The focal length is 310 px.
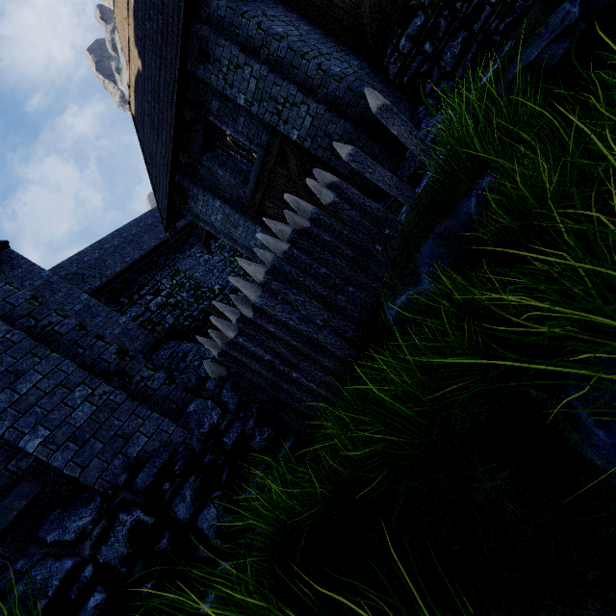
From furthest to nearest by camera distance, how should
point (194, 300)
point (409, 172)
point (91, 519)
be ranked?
point (194, 300) > point (409, 172) > point (91, 519)

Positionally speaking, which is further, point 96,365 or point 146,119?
point 146,119

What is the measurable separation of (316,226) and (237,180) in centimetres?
566

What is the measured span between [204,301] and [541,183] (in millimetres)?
20013

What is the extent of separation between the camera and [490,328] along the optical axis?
6.29ft

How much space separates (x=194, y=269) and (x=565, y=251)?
21.9 metres

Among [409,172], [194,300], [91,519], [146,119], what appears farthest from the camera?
[194,300]

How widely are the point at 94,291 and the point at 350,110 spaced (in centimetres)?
1683

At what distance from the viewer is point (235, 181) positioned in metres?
9.01

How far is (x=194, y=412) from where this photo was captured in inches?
171

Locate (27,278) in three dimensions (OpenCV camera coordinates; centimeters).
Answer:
(-923, -97, 1013)

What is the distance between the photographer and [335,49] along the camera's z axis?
25.4ft

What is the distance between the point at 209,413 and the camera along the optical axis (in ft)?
14.3

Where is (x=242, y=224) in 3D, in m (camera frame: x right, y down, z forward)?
(-2.09, -2.63, 9.74)

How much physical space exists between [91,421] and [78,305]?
8.42 m

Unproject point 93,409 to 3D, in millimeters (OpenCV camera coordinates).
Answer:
(-2656, 1260, 3820)

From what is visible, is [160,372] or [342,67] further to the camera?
[342,67]

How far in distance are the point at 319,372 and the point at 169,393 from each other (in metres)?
2.18

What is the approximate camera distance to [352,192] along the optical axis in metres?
4.65

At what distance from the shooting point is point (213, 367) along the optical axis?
15.9 feet

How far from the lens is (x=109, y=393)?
3.99m

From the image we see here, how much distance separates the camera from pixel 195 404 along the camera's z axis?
442 centimetres

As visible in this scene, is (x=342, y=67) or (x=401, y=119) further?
(x=342, y=67)
